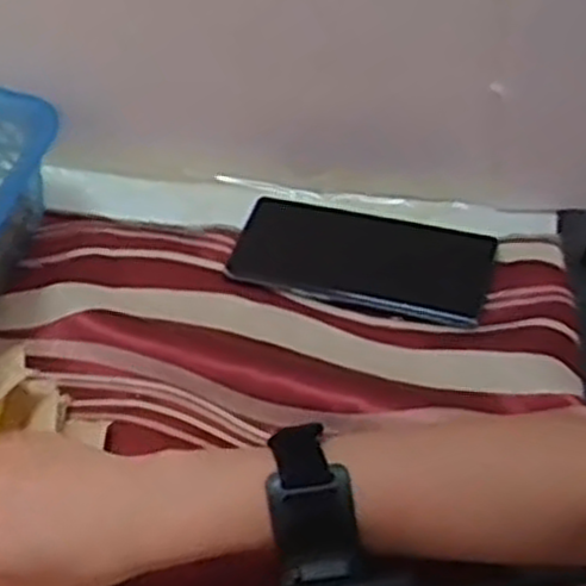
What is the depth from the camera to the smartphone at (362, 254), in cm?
57.4
